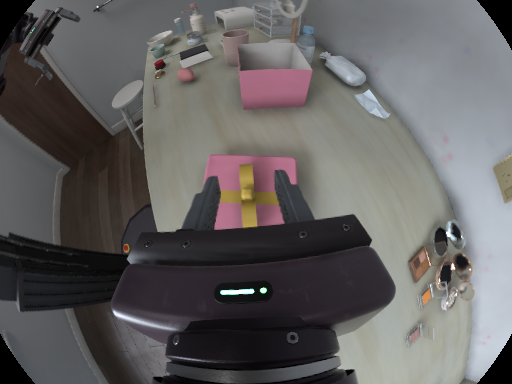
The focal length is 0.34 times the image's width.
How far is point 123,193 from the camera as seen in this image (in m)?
1.111

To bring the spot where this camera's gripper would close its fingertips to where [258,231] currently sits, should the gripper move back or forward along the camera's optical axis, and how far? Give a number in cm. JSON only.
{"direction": "back", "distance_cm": 8.8}

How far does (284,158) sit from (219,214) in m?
0.128

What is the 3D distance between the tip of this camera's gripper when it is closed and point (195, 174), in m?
0.162

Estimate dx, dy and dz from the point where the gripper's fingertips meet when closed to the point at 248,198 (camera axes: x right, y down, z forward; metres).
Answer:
(-0.001, 0.017, 0.061)

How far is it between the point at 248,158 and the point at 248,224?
0.105m

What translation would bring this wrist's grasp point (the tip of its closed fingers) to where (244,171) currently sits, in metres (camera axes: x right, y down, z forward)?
(-0.007, -0.018, 0.072)

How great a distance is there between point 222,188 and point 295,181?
0.348 feet

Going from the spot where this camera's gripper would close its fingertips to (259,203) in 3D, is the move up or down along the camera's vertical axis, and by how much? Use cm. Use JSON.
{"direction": "down", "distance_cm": 2.5}

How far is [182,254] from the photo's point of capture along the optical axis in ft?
0.215

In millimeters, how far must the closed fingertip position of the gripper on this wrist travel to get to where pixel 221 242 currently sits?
98

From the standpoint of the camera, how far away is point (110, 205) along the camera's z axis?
3.543 ft

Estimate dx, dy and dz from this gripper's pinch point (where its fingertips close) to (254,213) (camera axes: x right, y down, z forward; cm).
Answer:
(0.7, 3.6, 5.3)

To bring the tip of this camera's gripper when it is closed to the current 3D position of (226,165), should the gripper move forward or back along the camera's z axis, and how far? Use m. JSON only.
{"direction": "forward", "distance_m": 0.100}

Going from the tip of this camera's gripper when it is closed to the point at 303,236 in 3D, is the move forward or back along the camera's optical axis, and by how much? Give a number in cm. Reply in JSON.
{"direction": "back", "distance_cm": 9.4}

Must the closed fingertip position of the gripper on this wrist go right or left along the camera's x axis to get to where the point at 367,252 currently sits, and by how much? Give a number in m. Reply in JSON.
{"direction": "right", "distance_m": 0.052}

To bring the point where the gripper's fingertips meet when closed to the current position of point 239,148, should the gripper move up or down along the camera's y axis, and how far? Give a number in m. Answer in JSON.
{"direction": "up", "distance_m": 0.068}

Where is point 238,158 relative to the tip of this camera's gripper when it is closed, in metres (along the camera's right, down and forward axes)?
(-0.018, -0.042, 0.104)

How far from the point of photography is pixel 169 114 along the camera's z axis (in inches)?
13.70

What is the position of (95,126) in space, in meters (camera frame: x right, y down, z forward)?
(-1.552, -0.633, 1.118)
